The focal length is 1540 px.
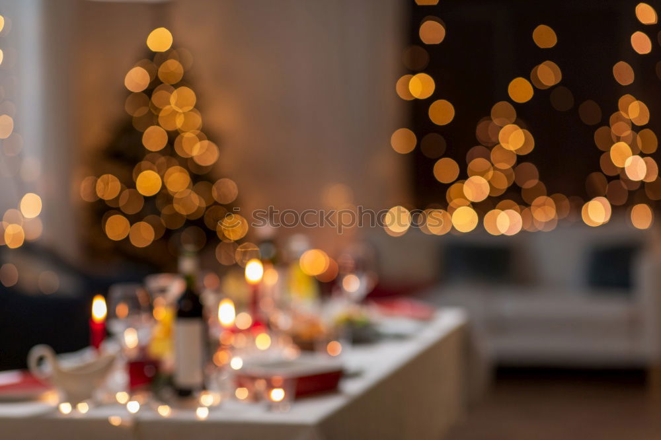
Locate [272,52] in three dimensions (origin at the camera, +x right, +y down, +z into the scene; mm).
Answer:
(-426, -1234, 11326)

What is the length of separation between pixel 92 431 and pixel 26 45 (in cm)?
623

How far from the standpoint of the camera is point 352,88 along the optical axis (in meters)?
11.1

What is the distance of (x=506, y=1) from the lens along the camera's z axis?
34.9ft

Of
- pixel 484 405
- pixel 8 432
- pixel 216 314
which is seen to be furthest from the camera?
pixel 484 405

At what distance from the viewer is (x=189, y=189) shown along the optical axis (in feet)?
32.9

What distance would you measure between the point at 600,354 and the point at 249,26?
438cm

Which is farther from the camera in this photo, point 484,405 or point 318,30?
point 318,30

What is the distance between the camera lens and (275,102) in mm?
11397

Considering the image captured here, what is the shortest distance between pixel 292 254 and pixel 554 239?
16.2 ft

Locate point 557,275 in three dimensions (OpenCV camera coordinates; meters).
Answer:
(1.37, 0.33, 9.27)

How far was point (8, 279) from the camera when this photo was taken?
7.90m

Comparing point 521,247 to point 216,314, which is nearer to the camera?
point 216,314

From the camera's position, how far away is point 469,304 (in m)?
8.53

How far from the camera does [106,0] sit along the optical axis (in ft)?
35.2

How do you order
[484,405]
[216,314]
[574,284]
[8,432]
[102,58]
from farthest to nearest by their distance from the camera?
[102,58] > [574,284] > [484,405] > [216,314] > [8,432]

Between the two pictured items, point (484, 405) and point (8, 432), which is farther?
point (484, 405)

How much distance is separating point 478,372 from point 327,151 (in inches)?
246

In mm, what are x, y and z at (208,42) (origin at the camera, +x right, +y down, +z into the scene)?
(-896, -1303, 11297)

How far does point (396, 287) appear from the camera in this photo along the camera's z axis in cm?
906

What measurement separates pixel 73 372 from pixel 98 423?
19 cm

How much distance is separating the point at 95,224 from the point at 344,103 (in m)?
2.22

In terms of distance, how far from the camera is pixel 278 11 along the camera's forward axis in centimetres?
1130
